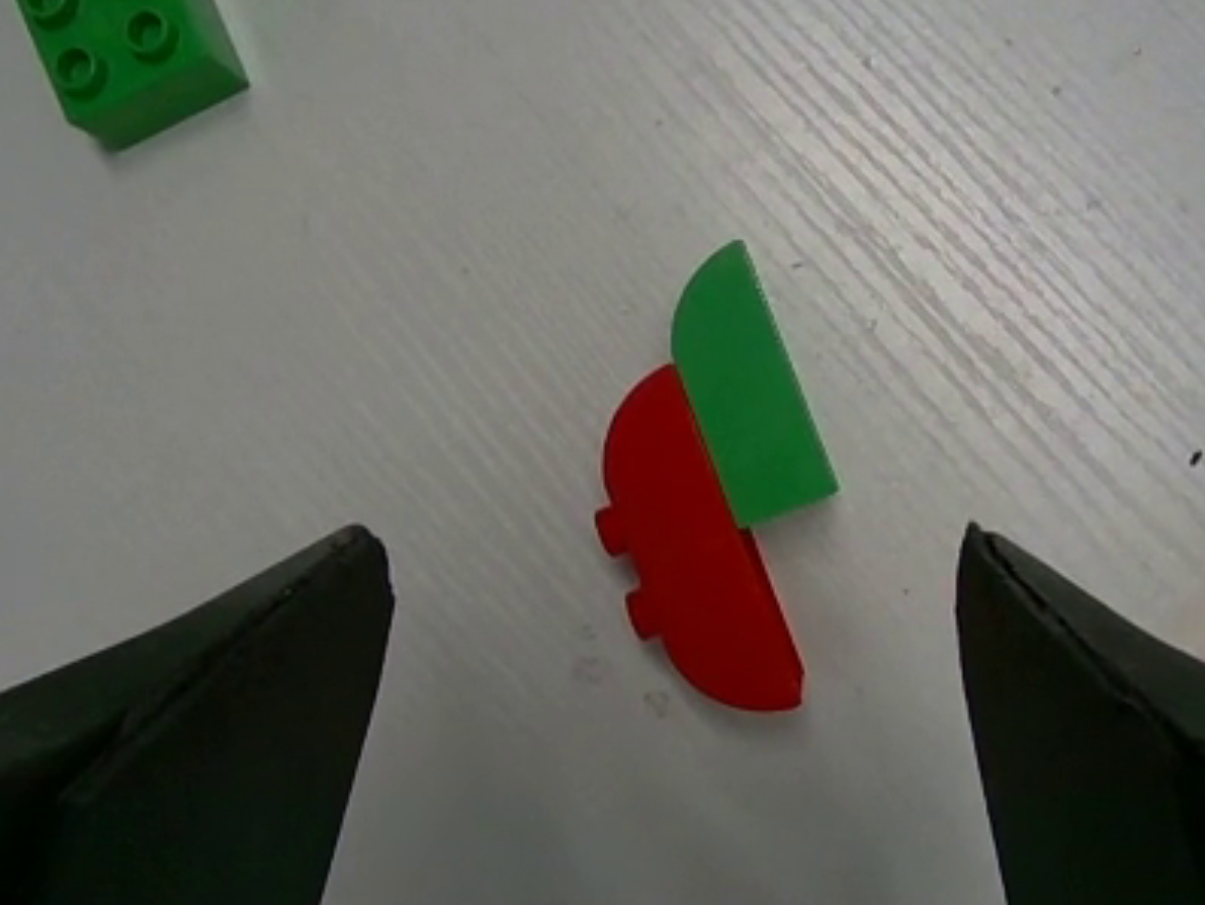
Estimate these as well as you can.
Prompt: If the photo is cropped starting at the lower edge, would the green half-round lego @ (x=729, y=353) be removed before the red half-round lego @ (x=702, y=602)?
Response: no

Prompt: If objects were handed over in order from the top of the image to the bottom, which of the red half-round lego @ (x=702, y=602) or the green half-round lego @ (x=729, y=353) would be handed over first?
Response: the green half-round lego

